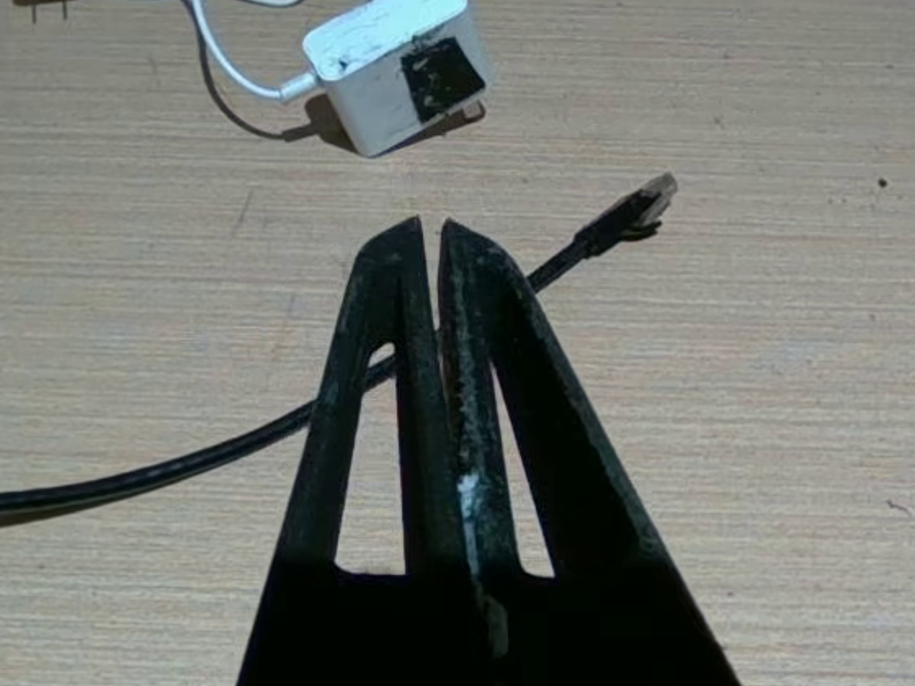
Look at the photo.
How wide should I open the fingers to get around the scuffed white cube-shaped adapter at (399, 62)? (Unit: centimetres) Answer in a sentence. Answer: The scuffed white cube-shaped adapter at (399, 62) has a width of 5.8 cm.
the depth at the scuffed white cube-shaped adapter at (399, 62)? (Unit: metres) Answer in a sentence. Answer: The distance between the lens and the scuffed white cube-shaped adapter at (399, 62) is 0.382 m.
